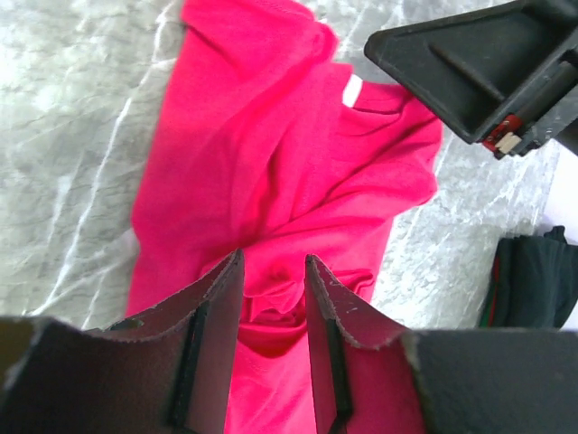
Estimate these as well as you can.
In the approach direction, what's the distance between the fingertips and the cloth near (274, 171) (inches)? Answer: 3.3
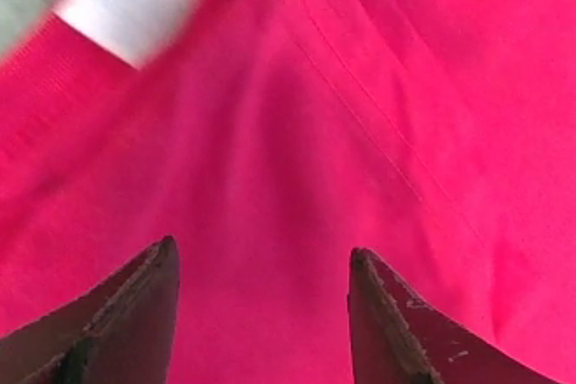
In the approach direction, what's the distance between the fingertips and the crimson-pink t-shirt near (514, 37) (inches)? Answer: 3.2
